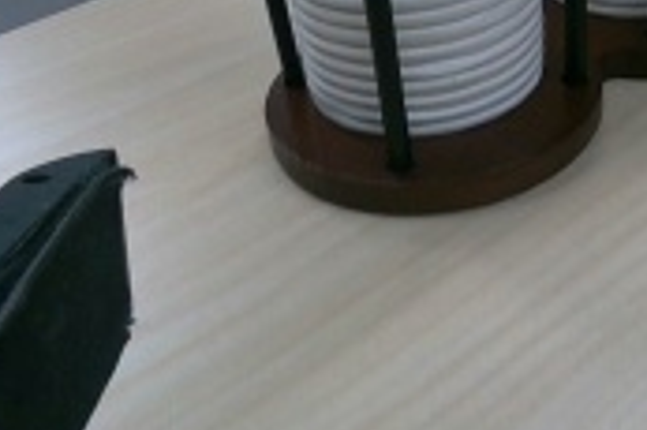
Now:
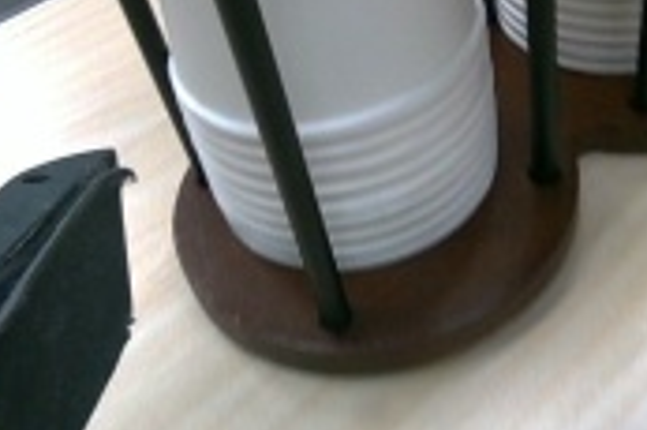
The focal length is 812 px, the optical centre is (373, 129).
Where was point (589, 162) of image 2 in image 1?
[610, 85]
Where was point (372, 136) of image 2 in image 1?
[437, 7]
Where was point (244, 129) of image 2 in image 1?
out of view
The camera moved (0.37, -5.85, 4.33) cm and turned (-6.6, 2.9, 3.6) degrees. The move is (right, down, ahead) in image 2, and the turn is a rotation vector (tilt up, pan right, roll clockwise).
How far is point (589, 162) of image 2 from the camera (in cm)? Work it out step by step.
Match in image 1: (610, 85)
Lens distortion: small
With the camera's turn undone = (610, 85) rotated by (6.6, -2.9, -3.6) degrees = (563, -22)
Parallax in y = -22 - 162 = -184 px
Pixels from centre = -22 - 129 = -151 px
Depth = (focal length * move down - pixels from centre * move ahead) / parallax = (812 * (-5.85) - (-151) * 4.33) / (-184) = (-4750.2 - (-653.83)) / (-184) = -4096.37 / (-184) = 22.3 cm
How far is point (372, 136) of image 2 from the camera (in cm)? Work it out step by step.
Match in image 1: (437, 7)
Lens distortion: small
With the camera's turn undone = (437, 7) rotated by (6.6, -2.9, -3.6) degrees = (386, -93)
Parallax in y = -93 - 136 = -229 px
Pixels from centre = -93 - 129 = -222 px
Depth = (focal length * move down - pixels from centre * move ahead) / parallax = (812 * (-5.85) - (-222) * 4.33) / (-229) = (-4750.2 - (-961.26)) / (-229) = -3788.94 / (-229) = 16.5 cm
